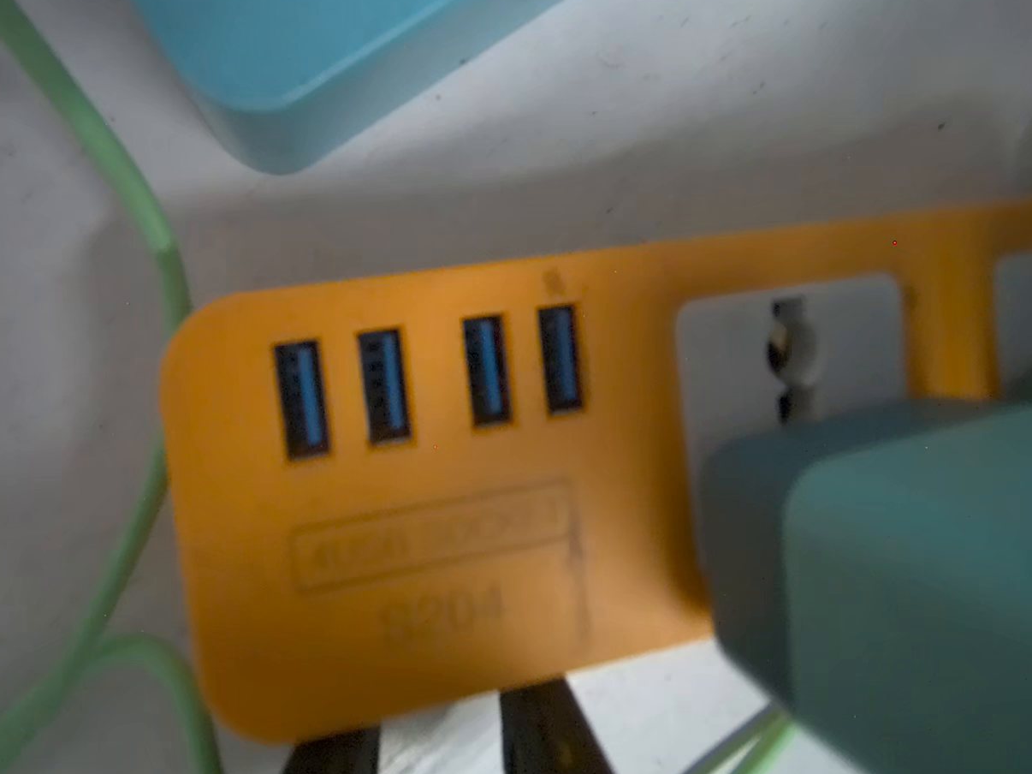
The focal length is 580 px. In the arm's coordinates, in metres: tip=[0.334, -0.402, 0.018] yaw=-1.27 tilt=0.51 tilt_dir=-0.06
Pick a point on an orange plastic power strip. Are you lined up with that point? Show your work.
Orange plastic power strip: pixel (459, 561)
Spot straight below the gripper: (437, 626)
Error right in the picture ~ -0.003 m
Error up in the picture ~ 0.023 m
Picture right, in the arm's axes = (cos(yaw), sin(yaw)) = (cos(-1.27), sin(-1.27)) = (0.296, -0.955)
Picture up, in the arm's axes = (-sin(yaw), cos(yaw)) = (0.955, 0.296)
Move = error right * picture right + error up * picture up = -0.003 * (0.296, -0.955) + 0.023 * (0.955, 0.296) = (0.021, 0.010) m
New position = tip + move = (0.334, -0.402) + (0.021, 0.010) = (0.355, -0.392) m
Length of the move = sqrt(0.021**2 + 0.010**2) = 0.023 m
Lined up (within 0.02 m)? 0.023 >= 0.02, so no
